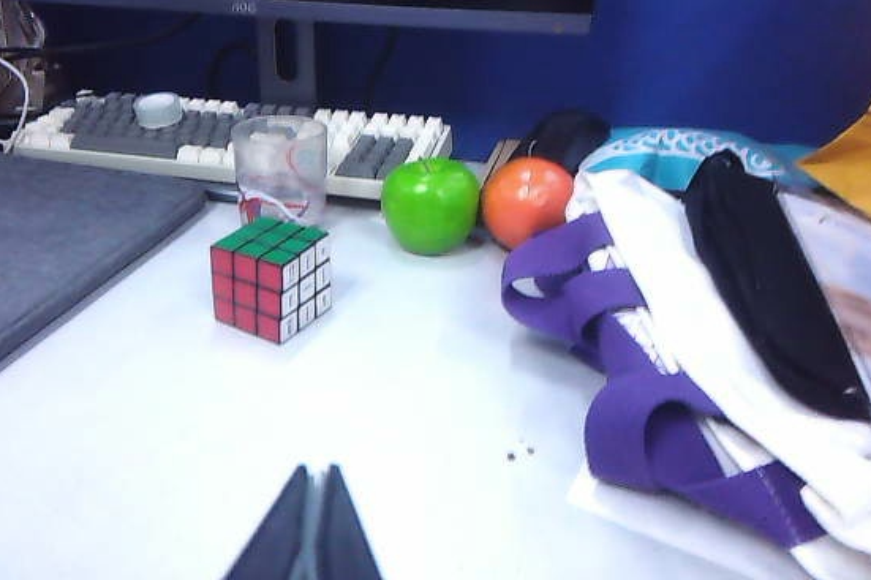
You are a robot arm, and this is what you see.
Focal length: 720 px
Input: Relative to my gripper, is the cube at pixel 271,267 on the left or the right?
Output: Left.
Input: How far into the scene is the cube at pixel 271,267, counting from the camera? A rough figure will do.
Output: Roughly 17 inches.
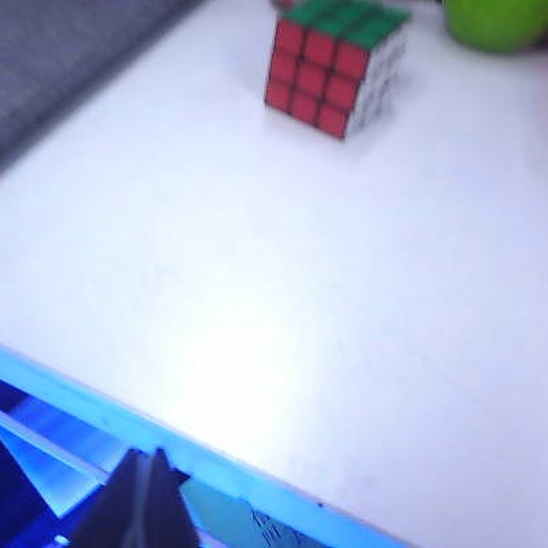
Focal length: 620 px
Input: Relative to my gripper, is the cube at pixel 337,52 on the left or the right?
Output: Right.
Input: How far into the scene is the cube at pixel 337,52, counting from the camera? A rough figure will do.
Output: Roughly 13 inches.
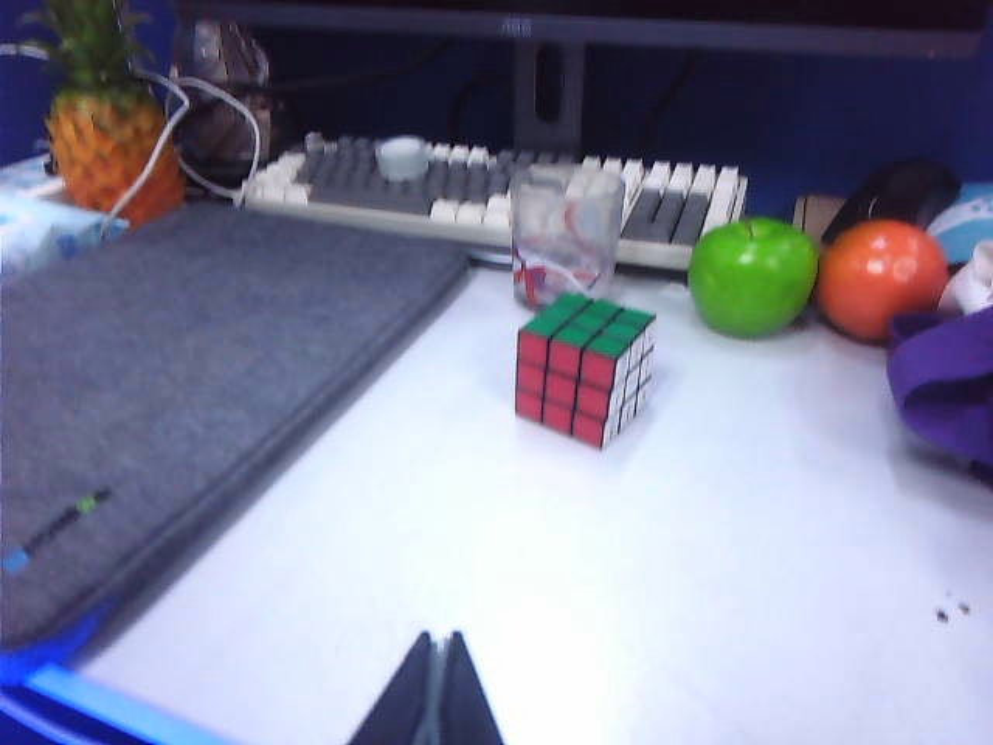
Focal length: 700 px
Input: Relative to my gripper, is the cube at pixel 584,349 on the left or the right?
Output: Right.
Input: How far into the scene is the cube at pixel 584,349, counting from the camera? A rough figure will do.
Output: Roughly 14 inches.
